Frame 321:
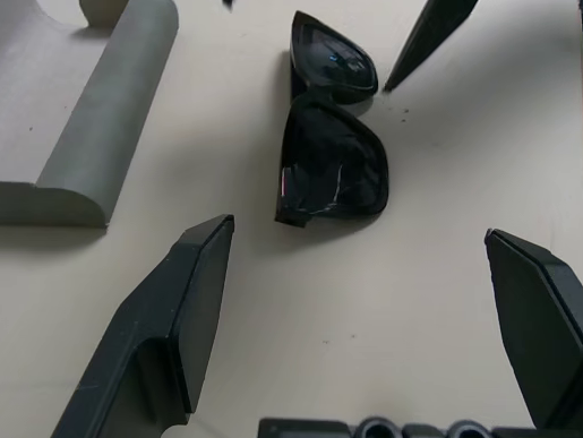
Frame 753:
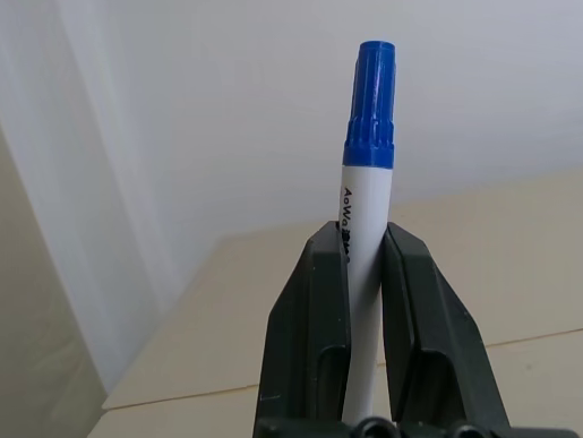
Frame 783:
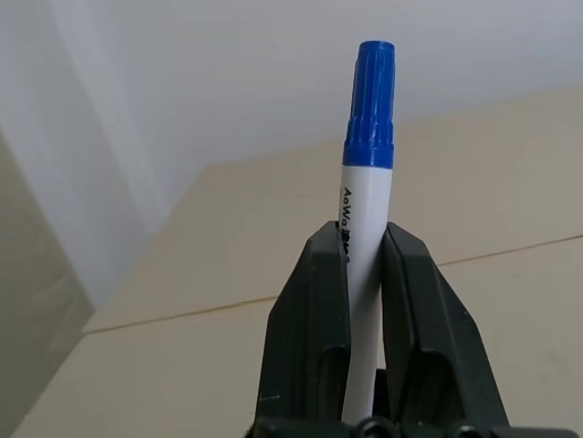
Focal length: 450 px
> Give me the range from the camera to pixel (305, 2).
81.2 cm
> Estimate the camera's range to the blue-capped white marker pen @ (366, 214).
12.4 cm
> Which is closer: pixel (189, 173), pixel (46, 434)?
Pixel (46, 434)
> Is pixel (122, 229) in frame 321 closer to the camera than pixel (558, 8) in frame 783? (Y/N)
Y
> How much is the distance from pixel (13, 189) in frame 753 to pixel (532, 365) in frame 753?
88.0 cm
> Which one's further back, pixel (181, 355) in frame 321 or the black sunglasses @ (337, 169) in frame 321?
The black sunglasses @ (337, 169) in frame 321
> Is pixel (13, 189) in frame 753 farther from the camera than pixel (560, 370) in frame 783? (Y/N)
Y
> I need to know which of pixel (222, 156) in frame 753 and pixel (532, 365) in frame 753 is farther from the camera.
Pixel (222, 156) in frame 753
